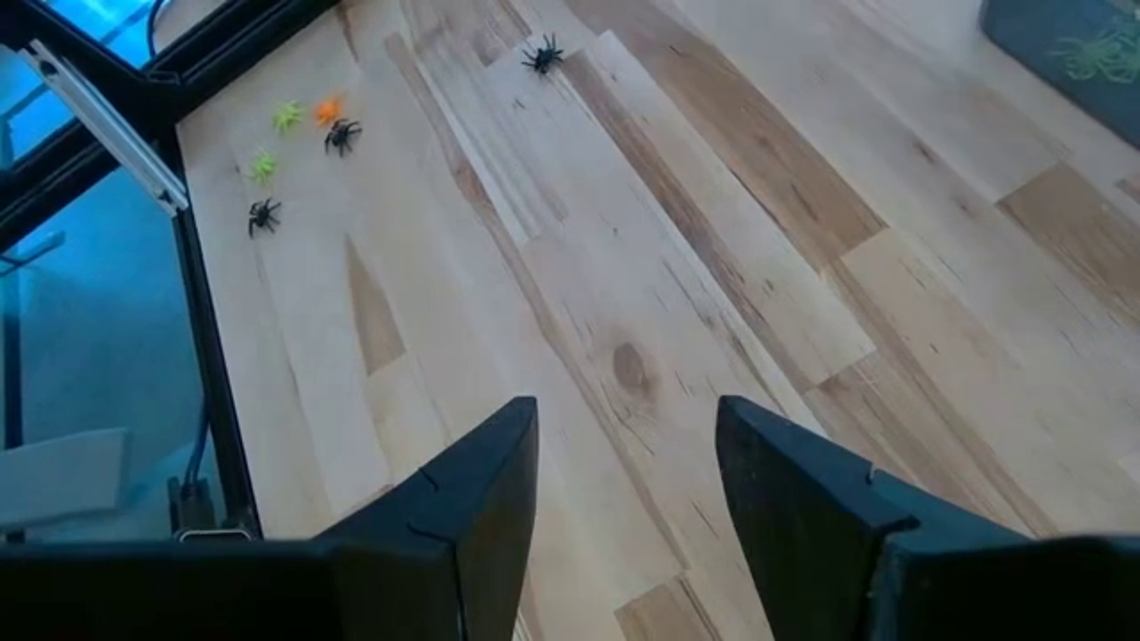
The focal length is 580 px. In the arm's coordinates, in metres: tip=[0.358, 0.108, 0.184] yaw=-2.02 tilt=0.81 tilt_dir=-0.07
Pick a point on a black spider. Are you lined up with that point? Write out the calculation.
Black spider: at (540, 61)
Going straight down, the gripper lands at: (748, 496)
Offset right in the picture ≈ -0.112 m
Offset up in the picture ≈ 0.304 m
Picture right, in the arm's axes = (cos(yaw), sin(yaw)) = (cos(-2.02), sin(-2.02)) = (-0.434, -0.901)
Picture up, in the arm's axes = (-sin(yaw), cos(yaw)) = (0.901, -0.434)
Move = offset right * picture right + offset up * picture up = -0.112 * (-0.434, -0.901) + 0.304 * (0.901, -0.434) = (0.323, -0.031) m
Goal = tip + move = (0.358, 0.108) + (0.323, -0.031) = (0.681, 0.077) m
Length of the move = sqrt(0.323^2 + (-0.031)^2) = 0.324 m
Lined up (within 0.02 m)? 0.324 >= 0.02, so no
